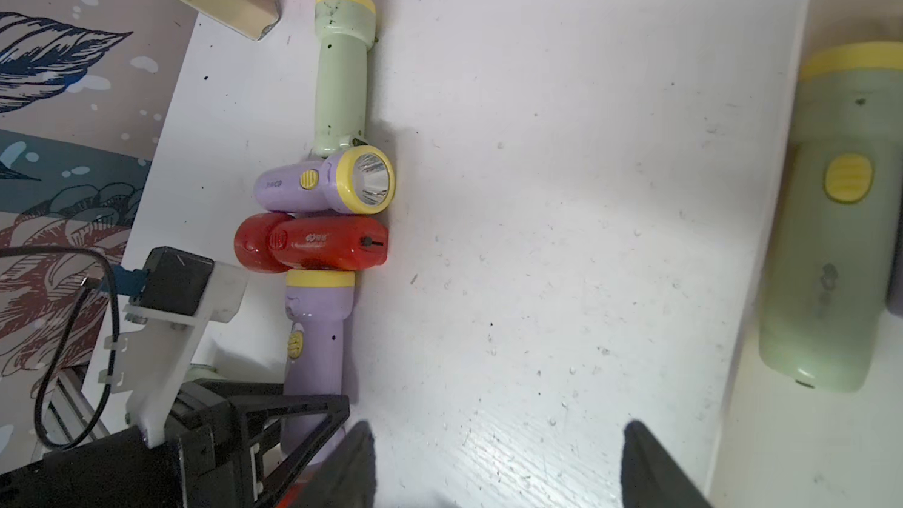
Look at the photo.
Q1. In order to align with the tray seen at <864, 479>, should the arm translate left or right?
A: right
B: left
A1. A: right

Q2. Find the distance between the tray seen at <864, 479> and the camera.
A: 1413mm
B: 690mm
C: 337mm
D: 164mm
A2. D: 164mm

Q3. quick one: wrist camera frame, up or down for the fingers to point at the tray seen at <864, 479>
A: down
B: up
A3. A: down

